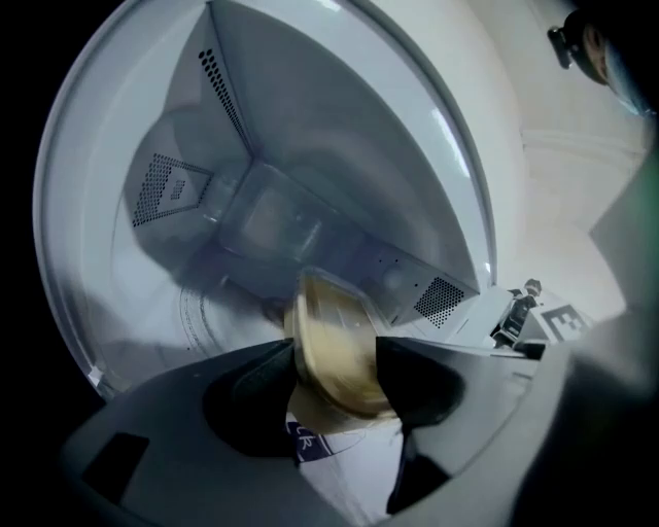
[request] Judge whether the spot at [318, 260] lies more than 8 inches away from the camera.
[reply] Yes.
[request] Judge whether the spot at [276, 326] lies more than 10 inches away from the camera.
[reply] No.
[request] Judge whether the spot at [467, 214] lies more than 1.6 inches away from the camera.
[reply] Yes.
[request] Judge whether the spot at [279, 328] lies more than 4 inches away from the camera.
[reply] Yes.
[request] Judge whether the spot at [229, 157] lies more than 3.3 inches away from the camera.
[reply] Yes.
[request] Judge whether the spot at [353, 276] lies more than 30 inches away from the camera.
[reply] No.
